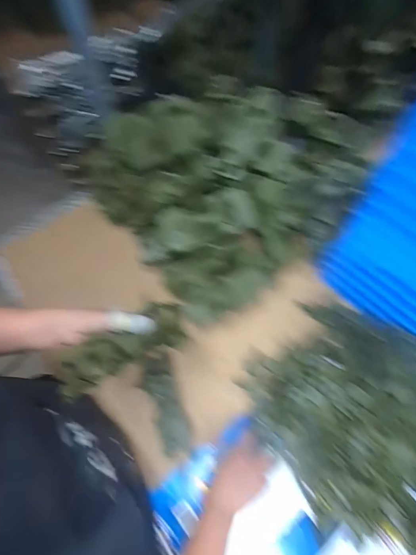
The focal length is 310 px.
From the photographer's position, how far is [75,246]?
76.2 cm

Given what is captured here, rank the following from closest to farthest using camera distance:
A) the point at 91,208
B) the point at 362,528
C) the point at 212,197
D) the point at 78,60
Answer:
the point at 362,528
the point at 212,197
the point at 91,208
the point at 78,60

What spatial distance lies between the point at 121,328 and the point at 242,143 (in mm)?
452

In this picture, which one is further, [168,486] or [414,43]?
[414,43]

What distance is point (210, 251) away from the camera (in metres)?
0.602

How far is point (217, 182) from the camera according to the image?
2.130 feet

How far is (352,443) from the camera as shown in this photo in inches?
18.08

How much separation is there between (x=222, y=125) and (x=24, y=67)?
38.37 inches

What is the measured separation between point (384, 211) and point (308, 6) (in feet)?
2.165

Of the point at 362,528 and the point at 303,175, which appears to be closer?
the point at 362,528

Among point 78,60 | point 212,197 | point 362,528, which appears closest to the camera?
point 362,528

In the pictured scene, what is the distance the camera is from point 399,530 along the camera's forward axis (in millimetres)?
443

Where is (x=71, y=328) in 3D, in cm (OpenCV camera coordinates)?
(-17.8, 6.7, 39.7)

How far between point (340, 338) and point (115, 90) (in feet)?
4.113

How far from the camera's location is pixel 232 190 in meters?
0.602

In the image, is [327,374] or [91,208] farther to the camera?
[91,208]

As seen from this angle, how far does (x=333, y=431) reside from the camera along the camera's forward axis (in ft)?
1.550

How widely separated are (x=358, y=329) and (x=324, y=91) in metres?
0.528

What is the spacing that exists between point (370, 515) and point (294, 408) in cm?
18.0

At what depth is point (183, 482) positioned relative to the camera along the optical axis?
475 mm

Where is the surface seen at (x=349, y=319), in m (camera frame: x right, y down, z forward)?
(0.257, 0.079, 0.582)

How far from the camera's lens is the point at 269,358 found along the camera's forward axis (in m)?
0.563

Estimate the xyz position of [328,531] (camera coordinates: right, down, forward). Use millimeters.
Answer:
(179, 382, 454)
